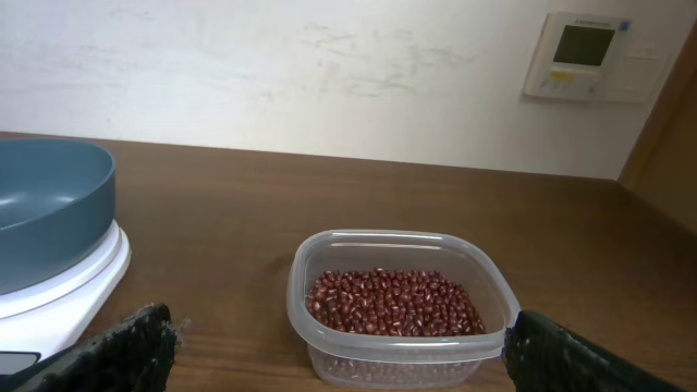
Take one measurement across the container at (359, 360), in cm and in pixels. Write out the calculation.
Real span ≈ 15.7 cm
Edge pixels: (288, 309), (518, 309)
Span in the image = 518 - 288 = 230 px
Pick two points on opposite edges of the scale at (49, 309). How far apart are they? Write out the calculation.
Real span ≈ 4.8 cm
Edge pixels: (46, 280), (81, 333)
Span in the image = √((81 - 46)² + (333 - 280)²) = 64 px
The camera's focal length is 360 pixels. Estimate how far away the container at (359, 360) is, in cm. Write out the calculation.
Depth = focal length · real span / span in the image = 360 · 15.7 / 230 = 24.6 cm
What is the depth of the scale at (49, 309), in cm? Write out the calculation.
Depth = focal length · real span / span in the image = 360 · 4.8 / 64 = 27.0 cm
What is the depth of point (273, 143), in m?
0.612
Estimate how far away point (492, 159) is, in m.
0.644
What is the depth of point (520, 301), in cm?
35.6
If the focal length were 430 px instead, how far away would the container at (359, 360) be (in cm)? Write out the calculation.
Depth = focal length · real span / span in the image = 430 · 15.7 / 230 = 29.4 cm
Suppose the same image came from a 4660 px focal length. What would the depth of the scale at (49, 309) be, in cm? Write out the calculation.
Depth = focal length · real span / span in the image = 4660 · 4.8 / 64 = 349.5 cm
